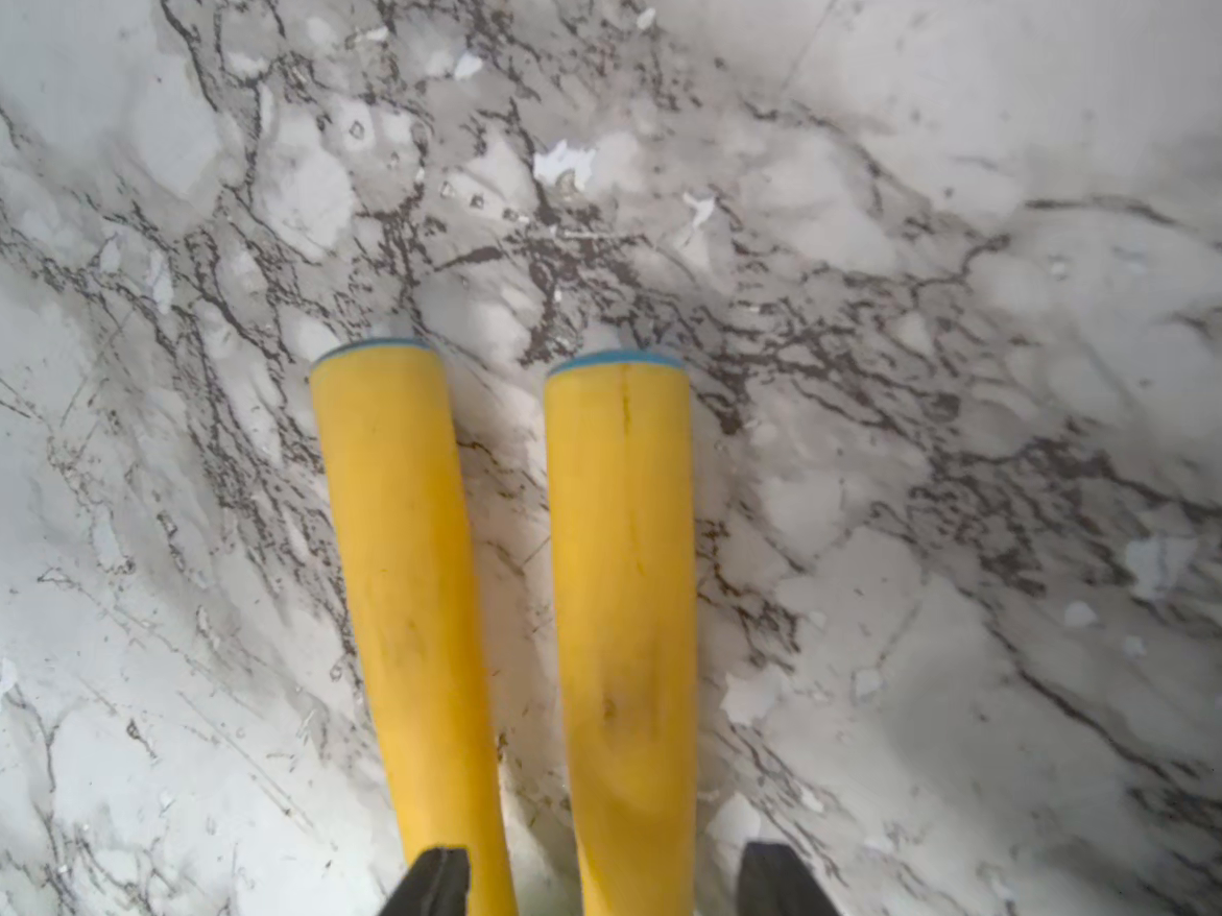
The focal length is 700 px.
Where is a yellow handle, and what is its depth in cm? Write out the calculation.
Position in the image: (375, 385)
Edge pixels: (360, 660), (480, 640)
Size in the image = √((480 - 360)² + (660 - 640)²) = 122 px
Actual size ≈ 2.0 cm
Distance from the camera = focal length × actual size / size in the image = 700 × 2.0 / 122 = 11.5 cm
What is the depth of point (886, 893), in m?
0.121
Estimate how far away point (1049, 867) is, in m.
0.113
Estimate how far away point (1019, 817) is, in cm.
11.4
